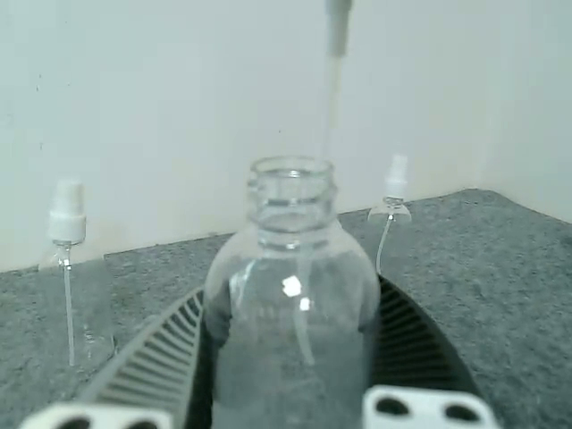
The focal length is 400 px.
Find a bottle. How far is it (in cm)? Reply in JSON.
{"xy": [279, 388], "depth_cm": 10.4}
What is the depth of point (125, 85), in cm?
40.5
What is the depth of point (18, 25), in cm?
34.5
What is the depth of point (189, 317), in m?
0.109
